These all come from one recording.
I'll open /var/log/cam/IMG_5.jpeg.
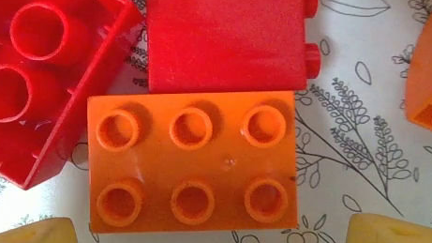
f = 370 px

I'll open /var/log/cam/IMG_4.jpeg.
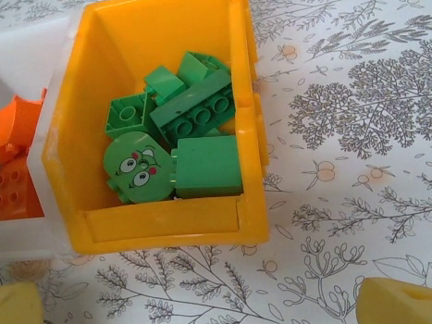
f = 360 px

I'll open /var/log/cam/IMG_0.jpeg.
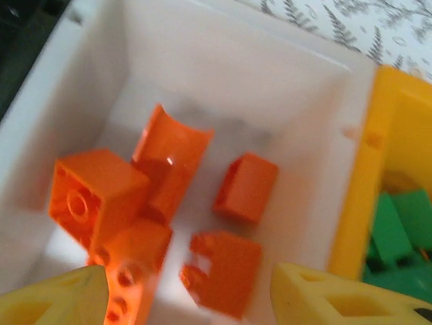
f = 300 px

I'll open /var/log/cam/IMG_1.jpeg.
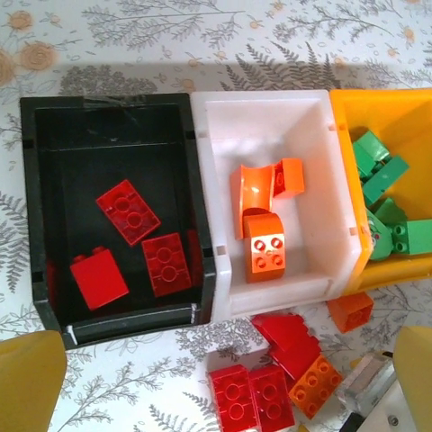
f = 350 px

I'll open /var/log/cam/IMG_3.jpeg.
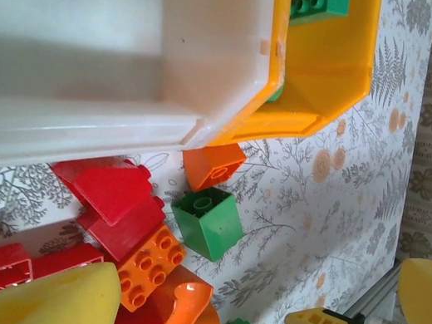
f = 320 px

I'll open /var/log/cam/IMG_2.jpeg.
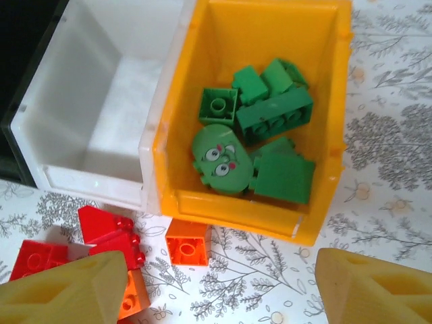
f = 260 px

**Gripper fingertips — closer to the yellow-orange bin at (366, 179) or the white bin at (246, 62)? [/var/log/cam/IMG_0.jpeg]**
yellow-orange bin

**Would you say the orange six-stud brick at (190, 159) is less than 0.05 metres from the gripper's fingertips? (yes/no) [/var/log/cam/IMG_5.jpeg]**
yes

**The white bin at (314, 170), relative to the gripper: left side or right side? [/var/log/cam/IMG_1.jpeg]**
right

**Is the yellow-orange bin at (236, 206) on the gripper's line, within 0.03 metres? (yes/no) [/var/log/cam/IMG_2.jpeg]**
no

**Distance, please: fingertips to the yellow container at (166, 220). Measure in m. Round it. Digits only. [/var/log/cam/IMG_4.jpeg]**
0.11

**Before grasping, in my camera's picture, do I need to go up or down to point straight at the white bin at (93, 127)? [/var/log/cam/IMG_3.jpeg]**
up

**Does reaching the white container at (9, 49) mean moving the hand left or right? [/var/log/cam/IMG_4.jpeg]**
left

